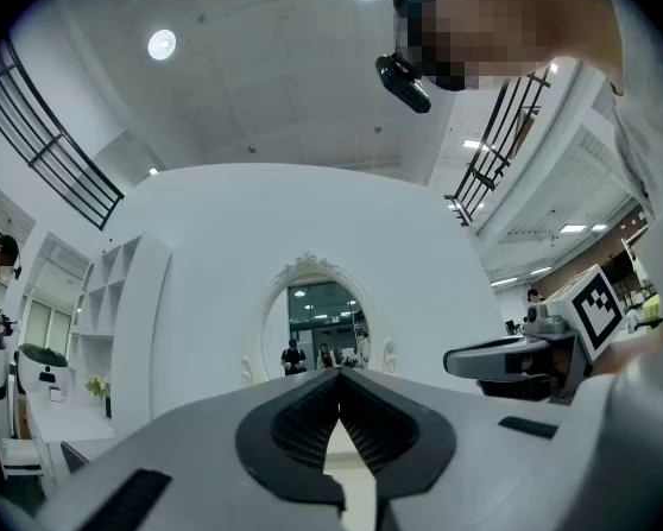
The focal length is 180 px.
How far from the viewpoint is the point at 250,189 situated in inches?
48.12

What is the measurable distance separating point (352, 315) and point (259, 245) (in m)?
0.625

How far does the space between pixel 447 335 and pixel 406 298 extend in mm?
240

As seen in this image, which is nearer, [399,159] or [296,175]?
[296,175]

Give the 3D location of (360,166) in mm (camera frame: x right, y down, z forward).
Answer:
(732, -2538, 4278)

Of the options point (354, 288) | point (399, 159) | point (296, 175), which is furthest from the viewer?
point (399, 159)

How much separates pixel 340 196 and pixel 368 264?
1.648 feet

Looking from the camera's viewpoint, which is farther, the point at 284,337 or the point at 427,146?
the point at 427,146

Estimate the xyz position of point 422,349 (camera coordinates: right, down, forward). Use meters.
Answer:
(0.372, 0.341, 0.635)

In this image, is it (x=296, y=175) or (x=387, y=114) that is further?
(x=387, y=114)

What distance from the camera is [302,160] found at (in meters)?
4.079

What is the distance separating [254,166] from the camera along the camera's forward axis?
4.542ft

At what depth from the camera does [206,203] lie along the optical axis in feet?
4.006

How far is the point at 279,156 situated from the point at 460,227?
4.338 metres

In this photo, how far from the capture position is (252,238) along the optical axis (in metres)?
0.987

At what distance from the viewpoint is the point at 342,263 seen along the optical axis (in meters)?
0.855

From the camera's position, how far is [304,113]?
3.158 m

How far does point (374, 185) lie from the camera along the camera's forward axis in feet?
3.640

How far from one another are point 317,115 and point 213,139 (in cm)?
237.8

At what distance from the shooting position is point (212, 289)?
0.855 meters

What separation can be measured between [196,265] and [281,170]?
0.922 meters

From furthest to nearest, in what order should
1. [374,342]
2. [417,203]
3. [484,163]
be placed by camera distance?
[484,163] → [417,203] → [374,342]

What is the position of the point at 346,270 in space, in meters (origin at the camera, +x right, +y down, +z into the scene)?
(0.066, 0.021, 0.795)
